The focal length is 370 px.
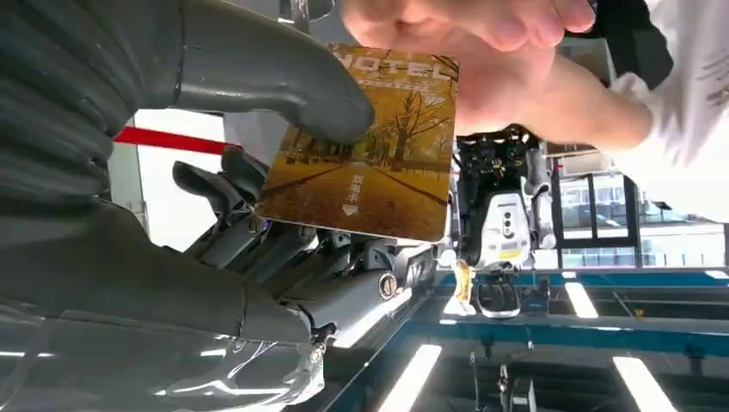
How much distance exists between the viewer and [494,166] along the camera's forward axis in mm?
1861

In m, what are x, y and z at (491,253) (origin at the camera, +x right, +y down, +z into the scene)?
(0.612, 0.219, 1.801)

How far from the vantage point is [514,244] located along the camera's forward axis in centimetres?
179.8

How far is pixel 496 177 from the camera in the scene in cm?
187.8

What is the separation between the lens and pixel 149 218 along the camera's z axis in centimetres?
286.3

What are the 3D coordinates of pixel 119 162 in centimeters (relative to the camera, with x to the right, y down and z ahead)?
(-197.1, -36.9, 295.9)

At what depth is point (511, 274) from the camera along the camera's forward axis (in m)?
1.949

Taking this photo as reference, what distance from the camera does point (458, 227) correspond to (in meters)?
1.886

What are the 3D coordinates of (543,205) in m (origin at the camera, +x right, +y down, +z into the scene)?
(0.942, -0.016, 1.953)

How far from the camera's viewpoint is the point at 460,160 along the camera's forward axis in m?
1.886

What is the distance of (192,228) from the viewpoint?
3.236m

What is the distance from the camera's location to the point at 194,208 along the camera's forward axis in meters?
3.273
